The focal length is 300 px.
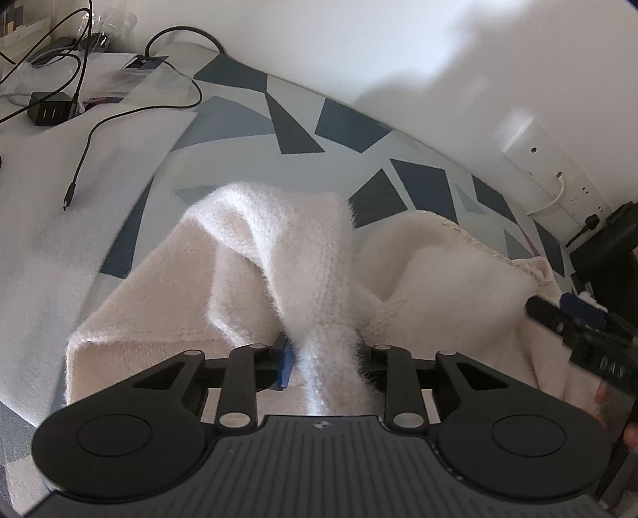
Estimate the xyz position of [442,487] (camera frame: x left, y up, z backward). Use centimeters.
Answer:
(-2.2, -4.2, -3.9)

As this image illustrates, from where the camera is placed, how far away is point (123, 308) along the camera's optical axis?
0.137 metres

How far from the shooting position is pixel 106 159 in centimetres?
21.6

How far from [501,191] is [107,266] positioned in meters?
0.591

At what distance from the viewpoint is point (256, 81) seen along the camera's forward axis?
1.199 ft

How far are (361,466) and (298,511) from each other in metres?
0.016

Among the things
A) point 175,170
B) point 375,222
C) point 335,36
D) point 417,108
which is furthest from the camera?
point 417,108

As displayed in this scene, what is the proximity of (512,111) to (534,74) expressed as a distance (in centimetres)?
7.9

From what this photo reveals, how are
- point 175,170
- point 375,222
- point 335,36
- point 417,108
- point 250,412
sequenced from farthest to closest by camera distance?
1. point 417,108
2. point 335,36
3. point 375,222
4. point 175,170
5. point 250,412

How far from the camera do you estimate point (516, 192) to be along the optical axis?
0.467 m

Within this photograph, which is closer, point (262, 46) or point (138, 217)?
point (138, 217)

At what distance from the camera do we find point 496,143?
0.407 m

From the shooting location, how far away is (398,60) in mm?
345

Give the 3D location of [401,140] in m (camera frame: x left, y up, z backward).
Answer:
(-0.122, 0.181, -0.411)

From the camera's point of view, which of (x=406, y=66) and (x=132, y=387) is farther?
(x=406, y=66)

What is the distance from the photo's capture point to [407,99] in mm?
389

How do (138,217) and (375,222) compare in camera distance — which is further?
(375,222)

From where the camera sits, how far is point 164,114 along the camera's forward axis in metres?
0.273

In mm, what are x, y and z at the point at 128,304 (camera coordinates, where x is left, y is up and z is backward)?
(107, -24, -140)

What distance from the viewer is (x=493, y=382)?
7.3 cm

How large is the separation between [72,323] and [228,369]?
0.146 metres

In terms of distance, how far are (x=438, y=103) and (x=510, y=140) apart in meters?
0.144
